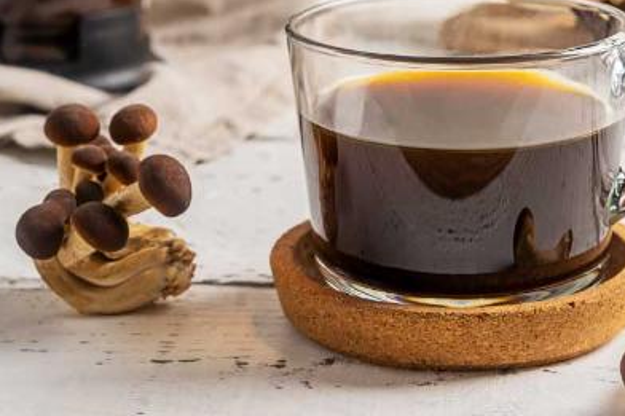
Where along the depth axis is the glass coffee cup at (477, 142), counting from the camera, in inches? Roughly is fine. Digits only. 24
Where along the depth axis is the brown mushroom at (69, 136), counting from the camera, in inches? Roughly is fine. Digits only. 25
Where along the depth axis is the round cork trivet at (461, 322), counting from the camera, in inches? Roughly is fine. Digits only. 24
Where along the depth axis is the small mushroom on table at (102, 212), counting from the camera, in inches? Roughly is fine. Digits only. 24
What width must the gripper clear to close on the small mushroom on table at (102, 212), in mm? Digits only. 46
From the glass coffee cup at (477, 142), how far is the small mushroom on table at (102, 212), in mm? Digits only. 101
